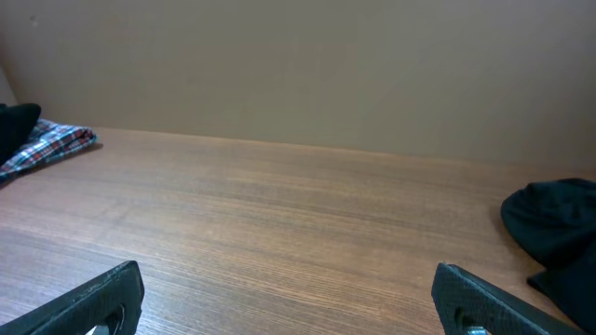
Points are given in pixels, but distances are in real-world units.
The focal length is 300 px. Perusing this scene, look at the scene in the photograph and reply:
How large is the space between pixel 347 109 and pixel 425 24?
19.0 cm

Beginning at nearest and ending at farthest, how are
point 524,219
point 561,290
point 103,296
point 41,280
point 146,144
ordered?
1. point 103,296
2. point 561,290
3. point 41,280
4. point 524,219
5. point 146,144

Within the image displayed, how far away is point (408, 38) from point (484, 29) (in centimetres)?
11.2

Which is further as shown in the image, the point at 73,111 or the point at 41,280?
the point at 73,111

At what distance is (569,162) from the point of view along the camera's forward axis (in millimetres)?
515

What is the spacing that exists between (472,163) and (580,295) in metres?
0.312

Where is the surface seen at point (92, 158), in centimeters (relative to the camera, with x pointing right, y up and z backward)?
(-42.0, 1.7, -62.2)

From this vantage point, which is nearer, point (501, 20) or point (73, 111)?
point (501, 20)

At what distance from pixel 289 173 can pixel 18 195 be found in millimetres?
453

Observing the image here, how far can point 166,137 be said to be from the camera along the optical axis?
2.359 feet

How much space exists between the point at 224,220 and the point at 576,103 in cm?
57.5

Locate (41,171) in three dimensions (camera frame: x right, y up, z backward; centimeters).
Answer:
(-48.9, -1.0, -57.7)

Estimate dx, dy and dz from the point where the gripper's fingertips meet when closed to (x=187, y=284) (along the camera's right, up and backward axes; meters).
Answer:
(-0.114, -0.091, -0.226)

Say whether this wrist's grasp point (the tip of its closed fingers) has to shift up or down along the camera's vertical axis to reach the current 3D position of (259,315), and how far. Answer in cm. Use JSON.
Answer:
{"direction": "down", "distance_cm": 10.7}

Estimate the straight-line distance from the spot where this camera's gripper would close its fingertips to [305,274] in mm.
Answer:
248

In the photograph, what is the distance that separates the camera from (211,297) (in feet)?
1.001

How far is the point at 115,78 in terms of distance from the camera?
71.8 cm

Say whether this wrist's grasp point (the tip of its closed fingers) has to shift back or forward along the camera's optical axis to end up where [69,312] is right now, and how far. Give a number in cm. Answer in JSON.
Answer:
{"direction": "back", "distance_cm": 3.1}

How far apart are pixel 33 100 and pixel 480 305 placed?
1110mm

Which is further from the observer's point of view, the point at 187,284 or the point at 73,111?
the point at 73,111

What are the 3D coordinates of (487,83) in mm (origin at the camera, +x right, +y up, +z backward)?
(320, 139, -498)

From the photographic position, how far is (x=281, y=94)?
0.614m

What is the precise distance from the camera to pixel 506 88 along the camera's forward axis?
19.44 inches

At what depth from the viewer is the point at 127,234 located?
1.306 ft

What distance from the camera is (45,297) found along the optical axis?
31.1cm

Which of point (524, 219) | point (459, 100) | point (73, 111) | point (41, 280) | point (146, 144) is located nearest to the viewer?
point (41, 280)

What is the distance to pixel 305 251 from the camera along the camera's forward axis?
1.182 feet
